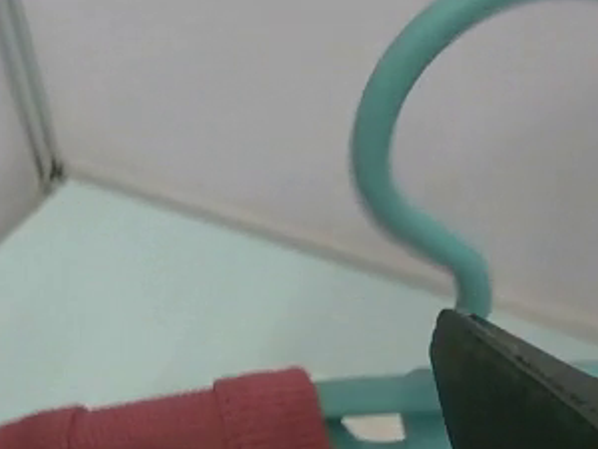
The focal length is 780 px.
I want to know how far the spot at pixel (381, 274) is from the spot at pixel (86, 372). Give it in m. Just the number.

0.342

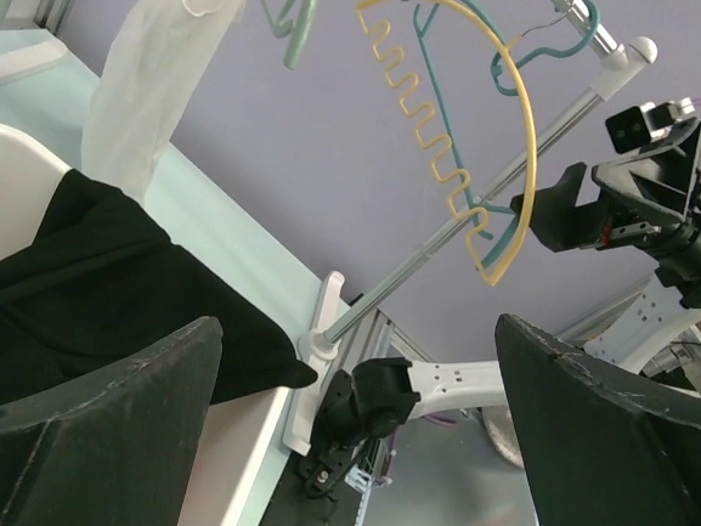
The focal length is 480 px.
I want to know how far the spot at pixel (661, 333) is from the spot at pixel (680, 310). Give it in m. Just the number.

0.038

